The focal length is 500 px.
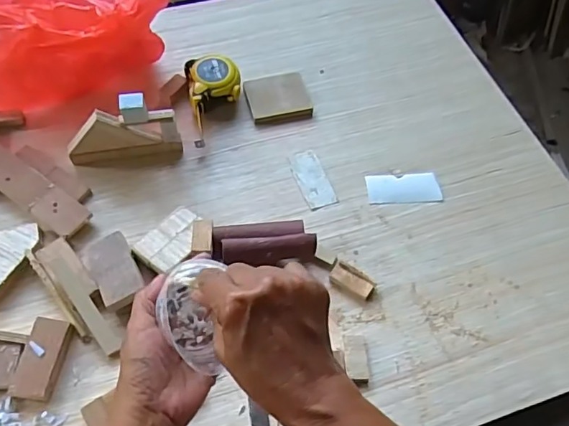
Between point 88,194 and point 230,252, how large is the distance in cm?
19.8

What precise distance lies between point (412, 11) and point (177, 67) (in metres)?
0.364

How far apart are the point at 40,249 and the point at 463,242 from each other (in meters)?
0.473

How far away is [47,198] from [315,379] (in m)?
0.409

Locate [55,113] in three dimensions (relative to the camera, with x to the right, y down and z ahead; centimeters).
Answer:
(-30.0, -13.1, 64.5)

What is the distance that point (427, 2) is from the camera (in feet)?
2.551

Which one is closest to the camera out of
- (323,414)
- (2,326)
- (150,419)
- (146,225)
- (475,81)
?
(323,414)

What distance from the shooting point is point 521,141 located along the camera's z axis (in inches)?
25.90

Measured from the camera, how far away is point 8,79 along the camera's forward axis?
0.598 metres

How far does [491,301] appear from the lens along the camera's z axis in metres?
0.554

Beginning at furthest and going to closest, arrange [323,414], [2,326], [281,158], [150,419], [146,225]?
[281,158], [146,225], [2,326], [150,419], [323,414]

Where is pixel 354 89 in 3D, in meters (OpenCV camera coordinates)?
(0.097, -0.172, 0.701)

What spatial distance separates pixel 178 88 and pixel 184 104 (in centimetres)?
2.2

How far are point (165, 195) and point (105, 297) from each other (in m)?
0.147

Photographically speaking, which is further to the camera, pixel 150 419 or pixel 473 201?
pixel 473 201

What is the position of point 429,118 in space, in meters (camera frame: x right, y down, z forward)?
(0.192, -0.126, 0.678)

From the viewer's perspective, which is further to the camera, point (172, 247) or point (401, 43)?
point (401, 43)

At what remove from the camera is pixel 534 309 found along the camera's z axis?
0.554 meters

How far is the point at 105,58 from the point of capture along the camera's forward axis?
1.959 ft

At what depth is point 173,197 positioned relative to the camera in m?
0.594

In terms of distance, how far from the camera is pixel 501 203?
2.023ft

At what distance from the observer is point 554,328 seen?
544mm
